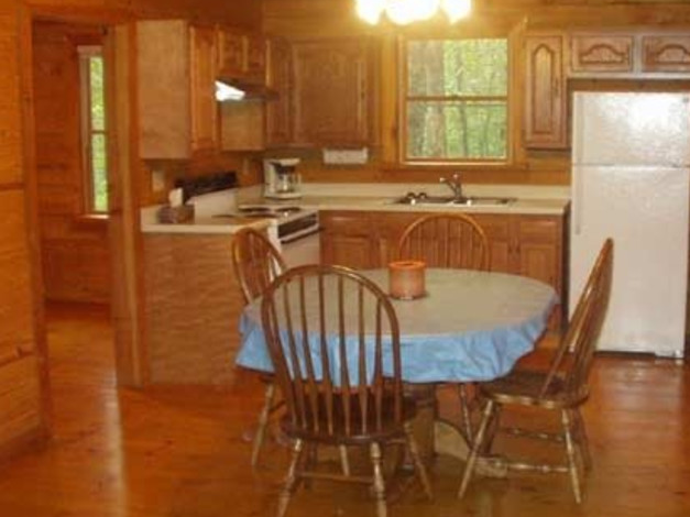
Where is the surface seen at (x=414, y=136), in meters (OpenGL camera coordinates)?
(0.44, 0.77, -6.80)

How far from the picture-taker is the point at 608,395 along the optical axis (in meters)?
5.17

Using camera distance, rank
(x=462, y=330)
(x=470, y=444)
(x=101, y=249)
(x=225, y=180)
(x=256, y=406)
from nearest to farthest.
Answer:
(x=462, y=330) < (x=470, y=444) < (x=256, y=406) < (x=225, y=180) < (x=101, y=249)

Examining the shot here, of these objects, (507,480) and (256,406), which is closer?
(507,480)

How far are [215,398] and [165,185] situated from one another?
4.03 feet

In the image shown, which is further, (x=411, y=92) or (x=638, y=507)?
(x=411, y=92)

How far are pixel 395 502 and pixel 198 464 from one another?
0.91 metres

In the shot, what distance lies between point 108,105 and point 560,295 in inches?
107

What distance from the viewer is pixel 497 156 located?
6666 millimetres

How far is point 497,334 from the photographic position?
11.2 feet

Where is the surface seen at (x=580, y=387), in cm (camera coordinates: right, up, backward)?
(83, -45, -373)

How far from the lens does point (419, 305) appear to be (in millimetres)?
3736

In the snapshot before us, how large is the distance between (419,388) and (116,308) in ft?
7.01

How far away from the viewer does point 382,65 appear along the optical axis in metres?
6.68

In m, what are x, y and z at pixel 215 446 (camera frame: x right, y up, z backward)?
(-0.54, -0.78, -4.47)

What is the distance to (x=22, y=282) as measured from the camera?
4371 mm

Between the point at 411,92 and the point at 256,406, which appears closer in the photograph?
the point at 256,406

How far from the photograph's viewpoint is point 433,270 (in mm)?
4477

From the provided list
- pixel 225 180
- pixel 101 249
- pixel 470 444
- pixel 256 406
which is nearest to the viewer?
pixel 470 444

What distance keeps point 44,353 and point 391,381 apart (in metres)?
1.68

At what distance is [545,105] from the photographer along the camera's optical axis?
629 centimetres

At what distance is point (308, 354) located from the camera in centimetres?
333

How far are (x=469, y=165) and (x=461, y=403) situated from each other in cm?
266
